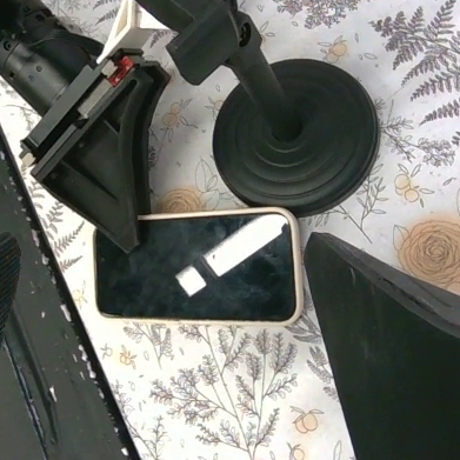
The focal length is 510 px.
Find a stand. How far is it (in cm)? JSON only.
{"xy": [298, 148], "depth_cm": 33.8}
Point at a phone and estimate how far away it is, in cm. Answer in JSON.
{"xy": [198, 281], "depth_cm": 34.2}
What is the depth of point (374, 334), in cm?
10.4
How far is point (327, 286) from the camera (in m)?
0.13
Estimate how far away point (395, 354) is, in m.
0.09
